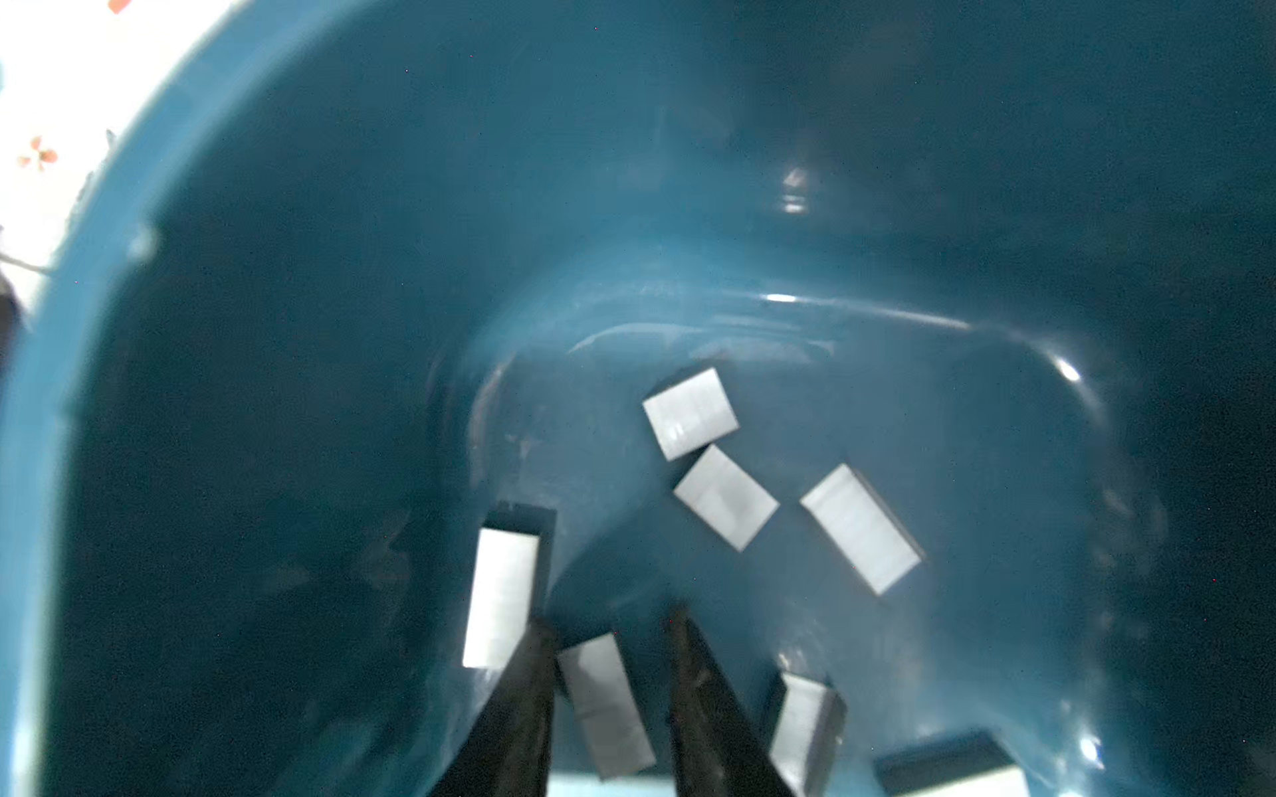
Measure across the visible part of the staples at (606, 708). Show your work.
Real size ≈ 1.4 cm
Opposite edges: (574, 719), (634, 699)
Apparent size = √((634 - 574)² + (719 - 699)²) = 63 px
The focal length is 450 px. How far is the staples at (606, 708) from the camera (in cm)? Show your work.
Depth = focal length · real size / apparent size = 450 · 1.4 / 63 = 10.0 cm
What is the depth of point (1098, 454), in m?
0.09
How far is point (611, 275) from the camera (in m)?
0.09
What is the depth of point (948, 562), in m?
0.09
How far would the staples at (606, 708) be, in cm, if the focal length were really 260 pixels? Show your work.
Depth = focal length · real size / apparent size = 260 · 1.4 / 63 = 5.8 cm
